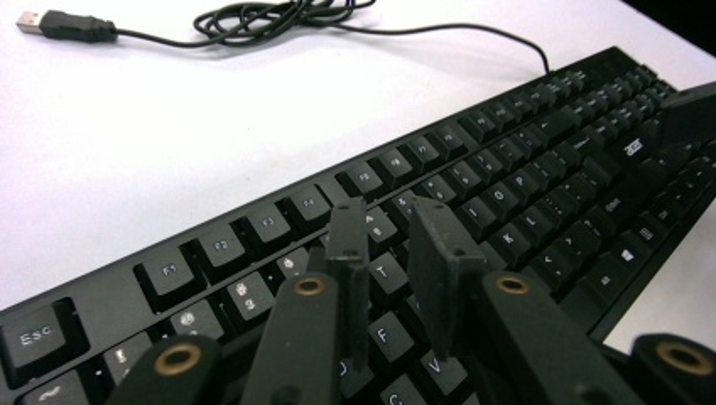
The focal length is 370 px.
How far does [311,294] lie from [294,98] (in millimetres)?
171

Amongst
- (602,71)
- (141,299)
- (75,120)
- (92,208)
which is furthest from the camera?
(602,71)

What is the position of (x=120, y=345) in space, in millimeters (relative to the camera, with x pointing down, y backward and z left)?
(43, -110, 72)

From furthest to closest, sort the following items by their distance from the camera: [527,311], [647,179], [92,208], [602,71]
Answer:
1. [602,71]
2. [647,179]
3. [92,208]
4. [527,311]

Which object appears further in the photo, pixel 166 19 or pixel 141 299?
pixel 166 19

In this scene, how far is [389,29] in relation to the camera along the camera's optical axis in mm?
284

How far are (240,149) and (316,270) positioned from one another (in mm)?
124

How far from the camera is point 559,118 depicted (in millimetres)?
226

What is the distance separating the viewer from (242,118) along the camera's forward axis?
0.654 feet

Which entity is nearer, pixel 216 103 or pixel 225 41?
pixel 216 103

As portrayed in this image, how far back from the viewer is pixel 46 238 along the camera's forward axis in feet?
0.467

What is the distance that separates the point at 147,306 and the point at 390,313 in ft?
0.271

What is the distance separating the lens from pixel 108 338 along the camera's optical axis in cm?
11.2

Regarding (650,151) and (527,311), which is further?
(650,151)

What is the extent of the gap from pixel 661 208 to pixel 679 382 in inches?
7.93

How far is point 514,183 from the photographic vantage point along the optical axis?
0.609ft

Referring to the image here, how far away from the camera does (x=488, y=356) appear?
67 millimetres

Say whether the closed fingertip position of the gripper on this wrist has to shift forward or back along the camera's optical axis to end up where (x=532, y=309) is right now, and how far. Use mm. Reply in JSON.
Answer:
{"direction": "back", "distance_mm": 52}

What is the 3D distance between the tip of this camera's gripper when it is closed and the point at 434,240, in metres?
0.032

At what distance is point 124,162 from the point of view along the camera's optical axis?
0.553 ft

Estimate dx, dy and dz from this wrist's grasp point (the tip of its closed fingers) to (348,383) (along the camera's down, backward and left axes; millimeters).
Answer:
(51, -4, 13)

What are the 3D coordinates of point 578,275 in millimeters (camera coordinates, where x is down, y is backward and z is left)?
(34, -170, -103)

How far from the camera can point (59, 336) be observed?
0.107 metres

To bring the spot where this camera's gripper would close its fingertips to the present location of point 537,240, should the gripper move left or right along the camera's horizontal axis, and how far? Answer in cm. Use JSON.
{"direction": "right", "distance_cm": 7.4}

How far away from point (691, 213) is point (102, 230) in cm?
30.8

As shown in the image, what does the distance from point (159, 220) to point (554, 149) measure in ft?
0.680

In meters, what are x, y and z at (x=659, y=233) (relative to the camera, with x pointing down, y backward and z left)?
(0.016, -0.192, -0.159)
